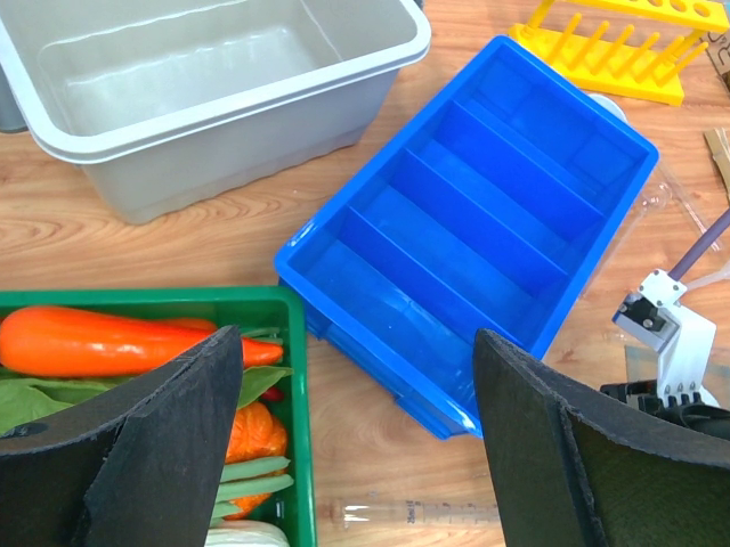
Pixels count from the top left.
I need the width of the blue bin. Around 19.6 cm
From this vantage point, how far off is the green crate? Around 37.0 cm
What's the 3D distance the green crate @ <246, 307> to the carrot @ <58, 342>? Around 12.3 cm
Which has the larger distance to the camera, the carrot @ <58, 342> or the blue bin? The blue bin
